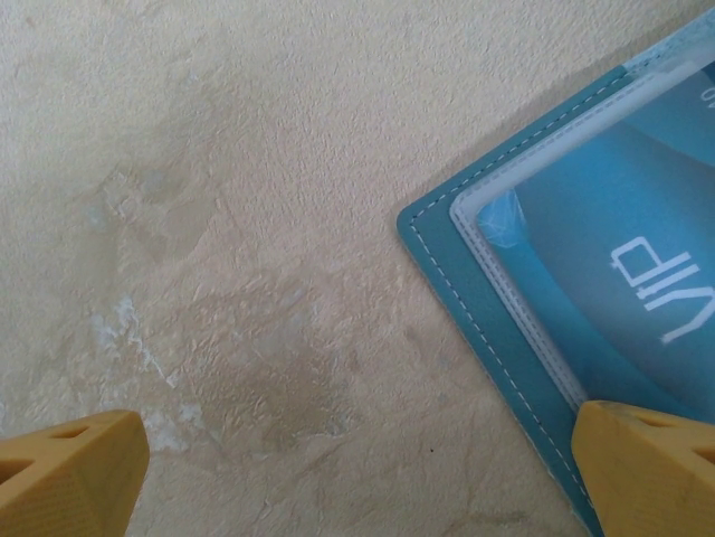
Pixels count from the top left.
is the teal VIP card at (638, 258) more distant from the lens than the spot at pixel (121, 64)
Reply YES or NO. NO
